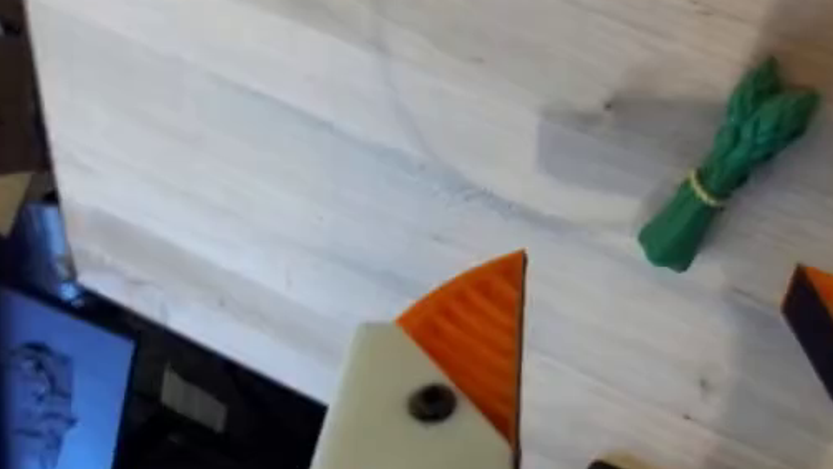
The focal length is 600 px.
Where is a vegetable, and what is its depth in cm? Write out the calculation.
Location: (727, 164)
Opposite edges: (649, 261), (786, 88)
Apparent size = √((786 - 649)² + (261 - 88)²) = 221 px
True size ≈ 9.1 cm
Depth = focal length × true size / apparent size = 600 × 9.1 / 221 = 24.7 cm
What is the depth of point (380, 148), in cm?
33.8
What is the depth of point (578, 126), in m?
0.291
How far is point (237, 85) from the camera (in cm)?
35.4
